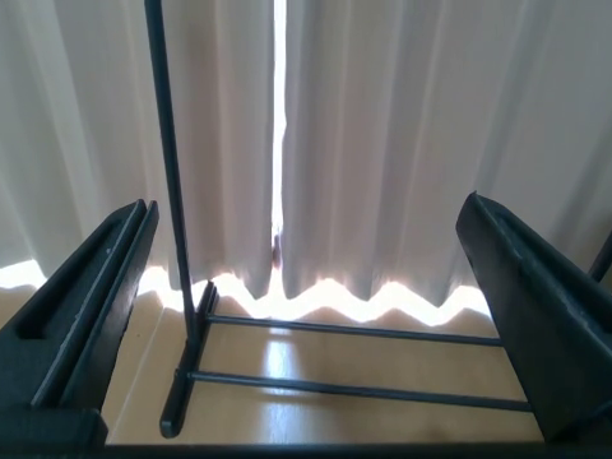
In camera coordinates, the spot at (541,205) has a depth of 93.1 cm.
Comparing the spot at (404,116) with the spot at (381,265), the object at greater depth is the spot at (381,265).
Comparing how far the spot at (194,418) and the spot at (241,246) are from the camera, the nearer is the spot at (194,418).
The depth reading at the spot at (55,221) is 101.8 cm.
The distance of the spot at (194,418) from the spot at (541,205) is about 85.0 cm.
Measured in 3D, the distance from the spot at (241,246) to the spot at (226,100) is 35.8 cm.
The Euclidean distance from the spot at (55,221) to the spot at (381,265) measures 82.7 cm.
